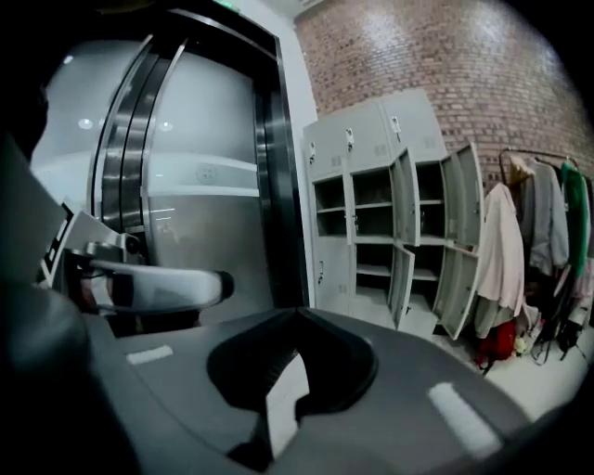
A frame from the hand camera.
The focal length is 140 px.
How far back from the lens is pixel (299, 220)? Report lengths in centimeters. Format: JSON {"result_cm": 89.8}
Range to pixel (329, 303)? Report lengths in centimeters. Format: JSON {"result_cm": 101.1}
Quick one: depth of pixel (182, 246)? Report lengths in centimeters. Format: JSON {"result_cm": 56.9}
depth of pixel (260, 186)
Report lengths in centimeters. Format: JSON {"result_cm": 90.1}
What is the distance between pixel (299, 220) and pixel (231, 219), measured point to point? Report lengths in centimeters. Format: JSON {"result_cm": 41.6}
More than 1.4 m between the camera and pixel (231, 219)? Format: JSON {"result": false}
